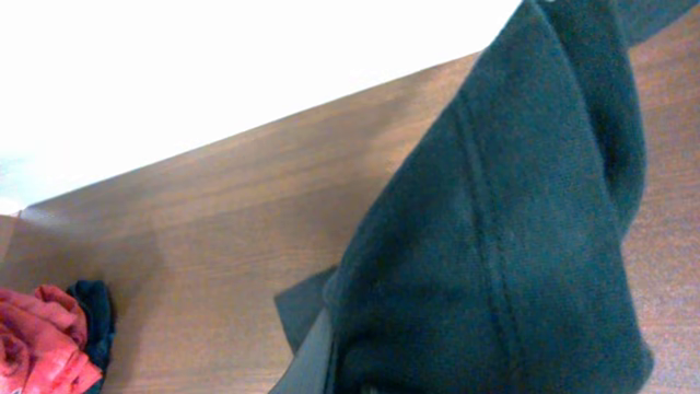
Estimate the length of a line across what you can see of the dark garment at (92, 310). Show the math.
Physical span: about 14.6 cm
Endpoints: (84, 280), (108, 364)
Span in the image = sqrt((108 - 84)^2 + (364 - 280)^2) = 87 px
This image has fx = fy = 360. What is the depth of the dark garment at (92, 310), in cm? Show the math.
Distance from the camera = focal length * physical span / span in the image = 360 * 14.6 / 87 = 60.4 cm
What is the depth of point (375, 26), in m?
0.430
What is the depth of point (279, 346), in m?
0.444
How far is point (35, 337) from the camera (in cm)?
49.0
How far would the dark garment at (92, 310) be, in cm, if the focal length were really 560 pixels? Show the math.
Distance from the camera = focal length * physical span / span in the image = 560 * 14.6 / 87 = 94.0 cm
